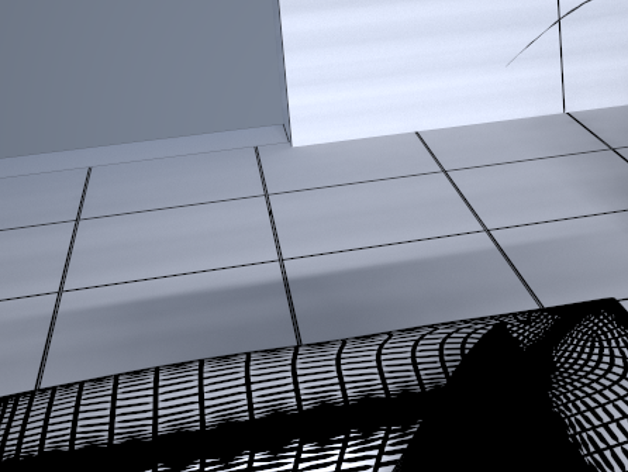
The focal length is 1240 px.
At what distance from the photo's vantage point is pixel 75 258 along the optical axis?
12.6 ft

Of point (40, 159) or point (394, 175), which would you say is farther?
point (40, 159)

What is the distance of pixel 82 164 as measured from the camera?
479cm

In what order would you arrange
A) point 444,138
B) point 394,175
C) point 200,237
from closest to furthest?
point 200,237, point 394,175, point 444,138

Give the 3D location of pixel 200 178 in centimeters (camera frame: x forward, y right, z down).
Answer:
(446, -39, -21)

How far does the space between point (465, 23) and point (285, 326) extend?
184 centimetres

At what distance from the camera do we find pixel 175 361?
3108 millimetres

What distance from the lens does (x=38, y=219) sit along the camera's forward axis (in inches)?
166

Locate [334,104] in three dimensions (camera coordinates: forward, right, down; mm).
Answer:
(4674, 73, -483)

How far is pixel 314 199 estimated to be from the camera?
4.12 m

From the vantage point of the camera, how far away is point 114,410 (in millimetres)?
1679

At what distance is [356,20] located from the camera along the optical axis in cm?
458

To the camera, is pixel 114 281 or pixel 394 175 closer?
pixel 114 281

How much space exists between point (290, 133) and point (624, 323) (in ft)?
9.95

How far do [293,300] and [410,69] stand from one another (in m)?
1.56

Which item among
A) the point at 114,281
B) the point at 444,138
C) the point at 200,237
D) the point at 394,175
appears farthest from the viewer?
the point at 444,138

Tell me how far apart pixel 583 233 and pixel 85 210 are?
65.4 inches

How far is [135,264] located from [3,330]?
47cm

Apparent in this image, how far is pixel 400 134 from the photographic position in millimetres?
4728

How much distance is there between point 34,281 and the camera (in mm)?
3700

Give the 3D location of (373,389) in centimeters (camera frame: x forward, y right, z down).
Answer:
(165, 8, 19)

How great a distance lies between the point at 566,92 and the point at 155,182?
1592 millimetres
